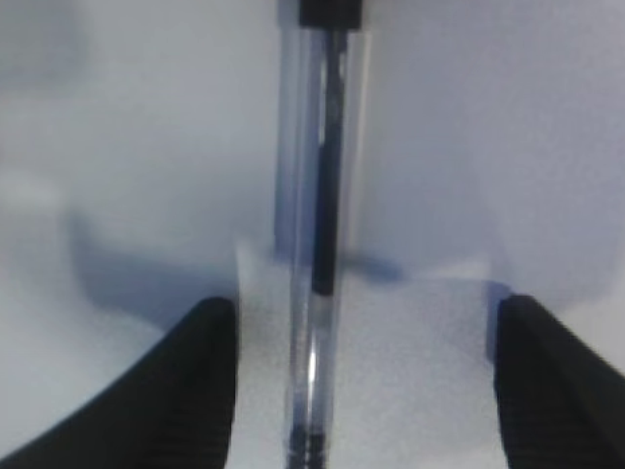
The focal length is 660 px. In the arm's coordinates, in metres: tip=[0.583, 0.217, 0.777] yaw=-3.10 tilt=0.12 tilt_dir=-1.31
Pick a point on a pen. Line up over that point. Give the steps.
Pen: at (321, 207)
Going straight down, the gripper lands at: (365, 339)
Error right in the image ≈ -0.008 m
Error up in the image ≈ 0.026 m
Image right, in the arm's axes = (cos(yaw), sin(yaw)) = (cos(-3.10), sin(-3.10)) = (-0.999, -0.042)
Image up, in the arm's axes = (-sin(yaw), cos(yaw)) = (0.042, -0.999)
Move = error right × image right + error up × image up = -0.008 × (-0.999, -0.042) + 0.026 × (0.042, -0.999) = (0.009, -0.026) m
Goal = tip + move = (0.583, 0.217) + (0.009, -0.026) = (0.592, 0.191) m
Length of the move = √(0.009² + (-0.026)²) = 0.028 m
Lined up before the move (within 0.02 m)? 0.028 ≥ 0.02, so no
